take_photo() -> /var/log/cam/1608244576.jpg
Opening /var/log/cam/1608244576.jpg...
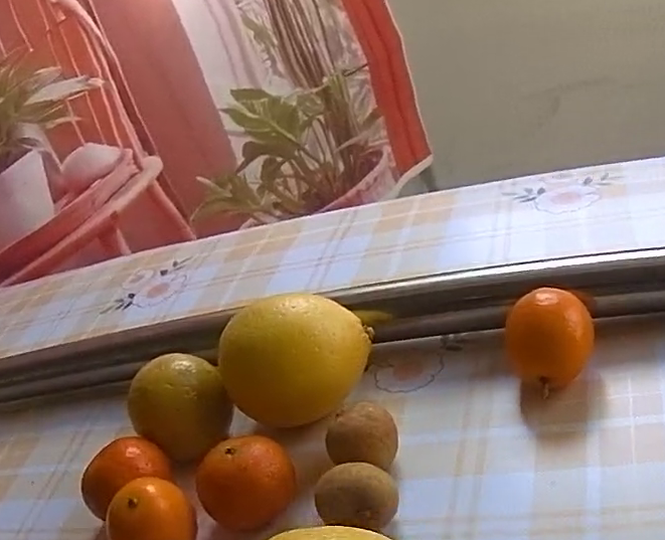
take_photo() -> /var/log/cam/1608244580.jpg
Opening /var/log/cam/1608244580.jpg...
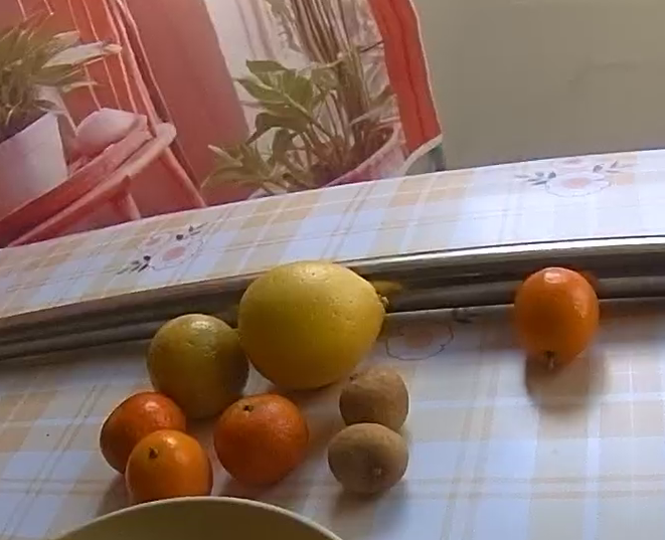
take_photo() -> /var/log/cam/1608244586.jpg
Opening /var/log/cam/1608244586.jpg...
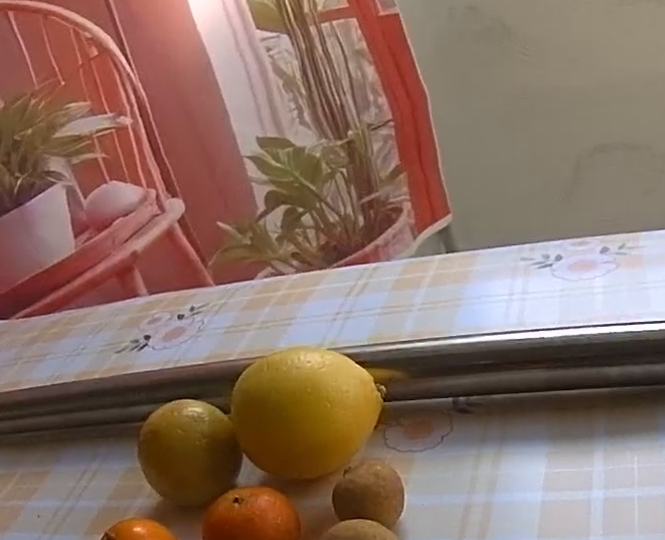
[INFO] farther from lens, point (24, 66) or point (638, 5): point (638, 5)
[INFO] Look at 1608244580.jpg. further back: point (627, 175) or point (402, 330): point (627, 175)
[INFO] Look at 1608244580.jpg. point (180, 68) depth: 97.3 centimeters
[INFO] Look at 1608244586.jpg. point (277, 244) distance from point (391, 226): 22.1 centimeters
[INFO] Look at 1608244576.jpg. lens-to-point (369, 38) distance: 119.5 centimeters
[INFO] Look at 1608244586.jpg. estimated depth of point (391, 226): 123.5 centimeters
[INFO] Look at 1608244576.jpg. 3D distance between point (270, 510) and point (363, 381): 8.5 centimeters
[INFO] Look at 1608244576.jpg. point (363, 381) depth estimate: 33.7 centimeters
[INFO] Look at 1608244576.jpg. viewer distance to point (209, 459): 27.9 centimeters
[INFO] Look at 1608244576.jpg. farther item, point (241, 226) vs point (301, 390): point (241, 226)
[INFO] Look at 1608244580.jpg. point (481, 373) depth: 31.7 centimeters
